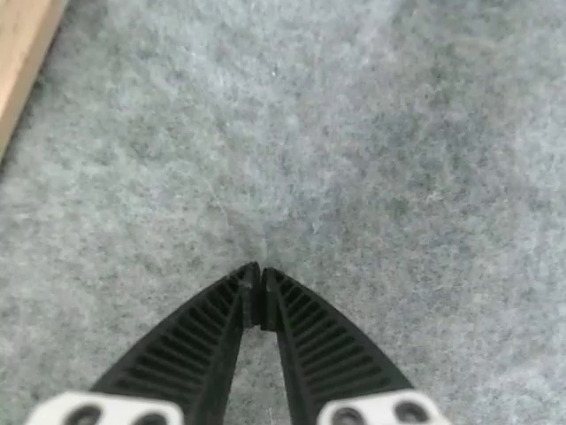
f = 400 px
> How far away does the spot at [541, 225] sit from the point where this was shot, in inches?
Approx. 5 inches
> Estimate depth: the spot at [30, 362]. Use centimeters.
Approx. 12 centimeters
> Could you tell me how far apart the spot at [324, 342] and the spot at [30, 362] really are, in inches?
Approx. 3 inches
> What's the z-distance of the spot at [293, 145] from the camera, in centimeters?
Approx. 12 centimeters
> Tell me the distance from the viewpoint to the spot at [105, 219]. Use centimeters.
Approx. 11 centimeters
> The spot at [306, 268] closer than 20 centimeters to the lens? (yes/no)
Yes
